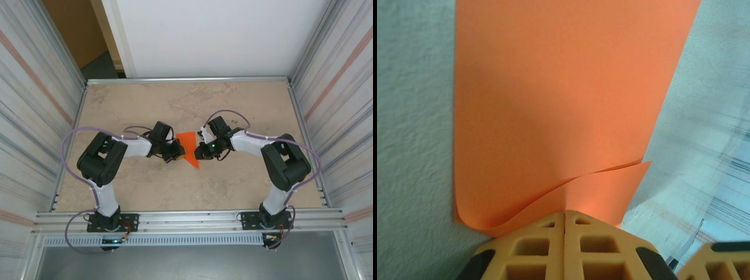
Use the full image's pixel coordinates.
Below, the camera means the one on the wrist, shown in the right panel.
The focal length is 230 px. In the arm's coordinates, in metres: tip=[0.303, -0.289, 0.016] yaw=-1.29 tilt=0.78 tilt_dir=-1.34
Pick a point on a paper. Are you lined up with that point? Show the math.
Paper: pixel (563, 99)
Going straight down, the gripper lands at: (561, 220)
Offset right in the picture ≈ -0.001 m
Offset up in the picture ≈ 0.052 m
Picture right, in the arm's axes = (cos(yaw), sin(yaw)) = (cos(-1.29), sin(-1.29)) = (0.277, -0.961)
Picture up, in the arm's axes = (-sin(yaw), cos(yaw)) = (0.961, 0.277)
Move = offset right × picture right + offset up × picture up = -0.001 × (0.277, -0.961) + 0.052 × (0.961, 0.277) = (0.050, 0.015) m
Target = tip + move = (0.303, -0.289) + (0.050, 0.015) = (0.353, -0.274) m
Distance to move = √(0.050² + 0.015²) = 0.052 m
Lined up (within 0.02 m)? 0.052 ≥ 0.02, so no
